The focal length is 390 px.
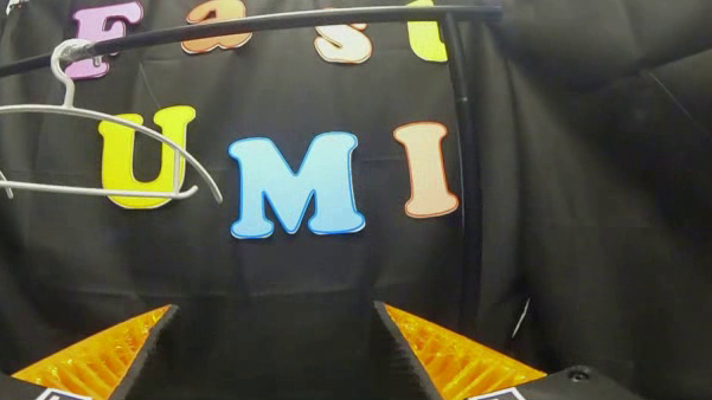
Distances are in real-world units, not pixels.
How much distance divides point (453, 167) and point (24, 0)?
5.729 ft

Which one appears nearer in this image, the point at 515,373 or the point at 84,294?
the point at 515,373

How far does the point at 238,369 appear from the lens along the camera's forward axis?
33.86 inches

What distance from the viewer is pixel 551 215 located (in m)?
0.915

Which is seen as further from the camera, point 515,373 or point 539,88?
point 539,88

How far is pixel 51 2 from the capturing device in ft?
2.837

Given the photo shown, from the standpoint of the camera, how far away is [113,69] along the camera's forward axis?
0.932m

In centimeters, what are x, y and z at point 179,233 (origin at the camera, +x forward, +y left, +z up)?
(89.6, 44.6, -10.9)

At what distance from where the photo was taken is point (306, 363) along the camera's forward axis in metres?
0.905

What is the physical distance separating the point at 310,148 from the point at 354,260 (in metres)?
0.363

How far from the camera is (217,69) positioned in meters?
1.006

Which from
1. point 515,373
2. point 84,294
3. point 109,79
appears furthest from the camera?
point 109,79

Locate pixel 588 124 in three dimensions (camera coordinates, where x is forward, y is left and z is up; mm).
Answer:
(831, -612, 188)

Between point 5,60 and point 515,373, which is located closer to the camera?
point 515,373

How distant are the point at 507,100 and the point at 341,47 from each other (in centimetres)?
55.4

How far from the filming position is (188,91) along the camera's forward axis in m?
0.985

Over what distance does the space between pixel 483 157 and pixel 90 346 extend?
1109 millimetres

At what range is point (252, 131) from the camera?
0.999 m

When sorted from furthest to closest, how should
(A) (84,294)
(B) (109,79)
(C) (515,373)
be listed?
(B) (109,79), (A) (84,294), (C) (515,373)

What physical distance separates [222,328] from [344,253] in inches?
15.14

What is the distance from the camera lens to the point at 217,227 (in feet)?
3.041

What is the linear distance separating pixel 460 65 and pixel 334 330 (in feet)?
2.718

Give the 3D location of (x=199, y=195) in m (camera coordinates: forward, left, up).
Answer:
(0.929, 0.405, 0.006)
